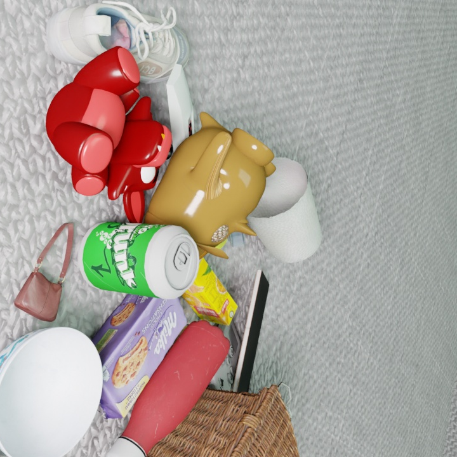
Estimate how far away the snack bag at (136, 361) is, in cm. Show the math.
Edge pixels: (177, 298), (103, 411)
Physical size ≈ 18.2 cm
Size in the image = sqrt((177 - 103)^2 + (411 - 298)^2) = 135 px
Focal length ≈ 580 px
Distance = focal length * physical size / size in the image = 580 * 18.2 / 135 = 78.2 cm
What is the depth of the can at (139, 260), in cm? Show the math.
Edge pixels: (78, 255), (199, 262)
Physical size ≈ 15.0 cm
Size in the image = sqrt((199 - 78)^2 + (262 - 255)^2) = 121 px
Distance = focal length * physical size / size in the image = 580 * 15.0 / 121 = 71.9 cm
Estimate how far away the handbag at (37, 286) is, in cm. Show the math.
Edge pixels: (73, 223), (24, 311)
Physical size ≈ 11.9 cm
Size in the image = sqrt((73 - 24)^2 + (311 - 223)^2) = 101 px
Distance = focal length * physical size / size in the image = 580 * 11.9 / 101 = 68.3 cm
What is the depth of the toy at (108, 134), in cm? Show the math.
Edge pixels: (72, 81), (142, 220)
Physical size ≈ 19.0 cm
Size in the image = sqrt((142 - 72)^2 + (220 - 81)^2) = 156 px
Distance = focal length * physical size / size in the image = 580 * 19.0 / 156 = 70.6 cm
